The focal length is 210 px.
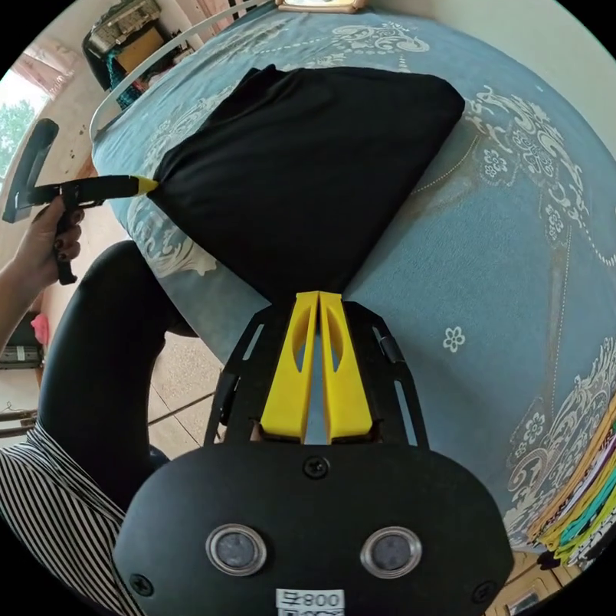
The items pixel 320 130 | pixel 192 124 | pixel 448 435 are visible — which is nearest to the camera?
pixel 448 435

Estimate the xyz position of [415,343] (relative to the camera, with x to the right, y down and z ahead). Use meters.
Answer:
(0.111, 0.037, 0.204)

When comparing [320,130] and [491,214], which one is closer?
[491,214]

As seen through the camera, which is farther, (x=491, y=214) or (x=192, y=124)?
(x=192, y=124)

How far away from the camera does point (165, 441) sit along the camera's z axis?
1.02 metres

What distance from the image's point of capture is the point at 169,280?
267 mm

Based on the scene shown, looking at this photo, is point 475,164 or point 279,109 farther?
point 279,109

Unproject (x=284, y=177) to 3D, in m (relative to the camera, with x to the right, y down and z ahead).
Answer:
(-0.030, -0.162, 0.238)

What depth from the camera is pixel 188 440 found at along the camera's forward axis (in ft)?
3.21

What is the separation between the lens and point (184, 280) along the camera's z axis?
0.26 metres

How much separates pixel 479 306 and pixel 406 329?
0.09 metres

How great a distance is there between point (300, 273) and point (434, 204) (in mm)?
180

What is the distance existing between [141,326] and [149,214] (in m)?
0.19

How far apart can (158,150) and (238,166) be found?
277 millimetres

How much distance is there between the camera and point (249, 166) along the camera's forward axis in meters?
0.24

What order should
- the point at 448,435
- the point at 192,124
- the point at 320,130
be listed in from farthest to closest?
the point at 192,124
the point at 320,130
the point at 448,435

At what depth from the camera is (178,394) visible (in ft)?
3.26

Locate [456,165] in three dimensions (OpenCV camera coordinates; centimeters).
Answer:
(19.8, -19.0, 20.7)

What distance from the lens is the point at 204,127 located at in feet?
0.82

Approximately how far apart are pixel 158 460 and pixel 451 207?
2.110 ft

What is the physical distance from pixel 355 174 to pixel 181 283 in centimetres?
26.4

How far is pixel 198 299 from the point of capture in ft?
0.83

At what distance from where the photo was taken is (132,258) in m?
0.28
